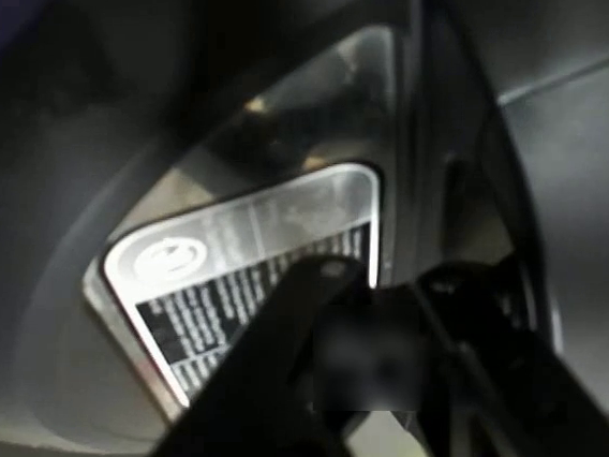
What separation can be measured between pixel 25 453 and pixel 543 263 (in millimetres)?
292

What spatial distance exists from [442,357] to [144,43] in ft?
0.19

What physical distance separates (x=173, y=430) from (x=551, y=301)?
0.06 m

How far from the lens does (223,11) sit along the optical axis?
0.10 metres

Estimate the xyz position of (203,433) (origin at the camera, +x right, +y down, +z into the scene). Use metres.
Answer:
(-0.011, 0.024, 0.098)

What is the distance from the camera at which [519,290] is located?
123 millimetres

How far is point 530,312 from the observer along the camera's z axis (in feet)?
0.39

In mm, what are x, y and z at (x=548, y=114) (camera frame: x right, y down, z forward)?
(34, -16, 105)

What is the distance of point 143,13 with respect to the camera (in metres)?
0.10

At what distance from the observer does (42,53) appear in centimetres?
10.8

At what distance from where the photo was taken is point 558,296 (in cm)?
11.7

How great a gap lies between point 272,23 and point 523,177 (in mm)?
40

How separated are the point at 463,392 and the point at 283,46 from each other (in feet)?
0.17

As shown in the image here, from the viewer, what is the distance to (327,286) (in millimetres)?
121

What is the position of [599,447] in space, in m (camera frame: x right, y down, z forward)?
(0.030, 0.023, 0.078)

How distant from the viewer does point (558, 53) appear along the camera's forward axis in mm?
102

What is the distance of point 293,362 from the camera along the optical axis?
0.352ft
